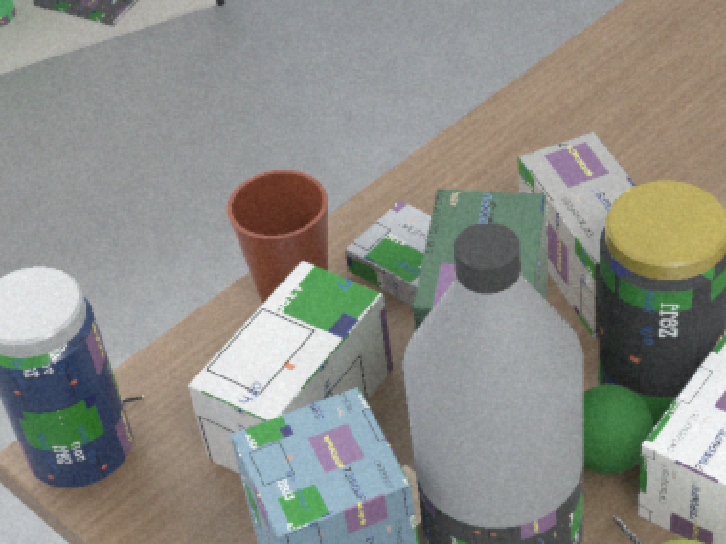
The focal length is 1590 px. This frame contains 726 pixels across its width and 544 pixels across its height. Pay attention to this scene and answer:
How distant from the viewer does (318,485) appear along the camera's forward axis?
2.580ft

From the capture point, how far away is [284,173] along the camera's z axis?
1.100m

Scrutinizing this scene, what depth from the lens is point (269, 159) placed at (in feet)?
8.702

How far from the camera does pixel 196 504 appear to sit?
1.021 m

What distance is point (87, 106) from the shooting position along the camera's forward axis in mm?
2794

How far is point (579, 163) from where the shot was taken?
3.620 feet

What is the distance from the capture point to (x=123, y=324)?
2.419 metres

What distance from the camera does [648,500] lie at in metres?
0.962

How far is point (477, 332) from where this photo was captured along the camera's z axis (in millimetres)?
729
